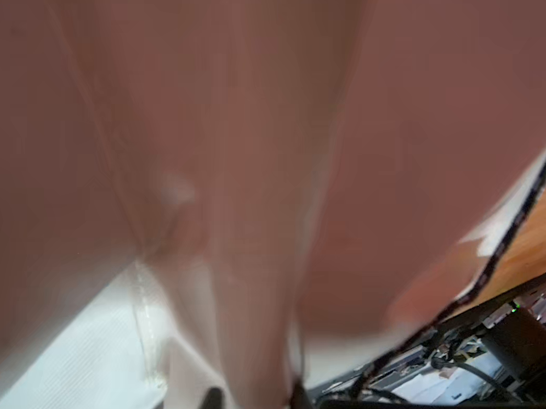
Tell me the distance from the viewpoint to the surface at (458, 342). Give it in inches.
16.7 in.
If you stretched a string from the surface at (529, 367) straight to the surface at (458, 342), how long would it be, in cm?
6.7 cm.
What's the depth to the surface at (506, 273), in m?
0.374 m.
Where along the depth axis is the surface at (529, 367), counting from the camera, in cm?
39.4 cm.
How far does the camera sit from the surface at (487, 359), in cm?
45.5 cm.
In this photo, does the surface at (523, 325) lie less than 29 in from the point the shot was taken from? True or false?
True.
